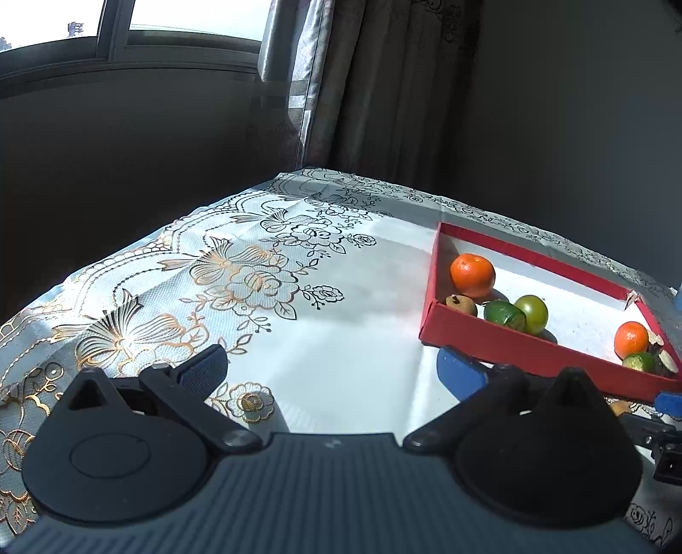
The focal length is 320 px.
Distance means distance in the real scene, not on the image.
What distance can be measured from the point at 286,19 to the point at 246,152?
13.70 inches

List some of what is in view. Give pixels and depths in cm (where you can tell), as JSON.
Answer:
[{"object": "brown fruit", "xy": [461, 304]}, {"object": "red tray", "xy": [503, 341], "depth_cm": 19.2}, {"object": "cut stubs", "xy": [665, 362]}]

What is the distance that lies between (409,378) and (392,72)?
804 millimetres

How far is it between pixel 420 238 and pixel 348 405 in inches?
10.67

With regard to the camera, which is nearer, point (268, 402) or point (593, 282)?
point (268, 402)

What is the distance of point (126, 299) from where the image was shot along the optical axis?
0.660ft

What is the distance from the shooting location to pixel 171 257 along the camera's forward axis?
0.266 metres

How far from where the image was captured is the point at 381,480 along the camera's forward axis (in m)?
0.048

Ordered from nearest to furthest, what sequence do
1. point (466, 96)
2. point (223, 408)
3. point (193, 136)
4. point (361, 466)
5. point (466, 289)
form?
point (361, 466)
point (223, 408)
point (466, 289)
point (193, 136)
point (466, 96)

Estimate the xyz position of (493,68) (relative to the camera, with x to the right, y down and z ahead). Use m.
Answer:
(0.678, -0.853, 1.015)

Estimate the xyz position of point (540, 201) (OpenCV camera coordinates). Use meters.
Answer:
(0.869, -0.287, 1.105)

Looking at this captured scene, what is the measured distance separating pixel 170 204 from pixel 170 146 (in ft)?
0.450

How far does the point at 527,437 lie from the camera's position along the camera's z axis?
5.3 centimetres

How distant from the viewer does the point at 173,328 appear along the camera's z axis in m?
0.188

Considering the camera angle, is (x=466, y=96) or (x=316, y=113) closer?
(x=316, y=113)

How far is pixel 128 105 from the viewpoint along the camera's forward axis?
49.9cm

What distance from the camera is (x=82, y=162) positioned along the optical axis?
18.70 inches

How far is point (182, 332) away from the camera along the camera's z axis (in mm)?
187
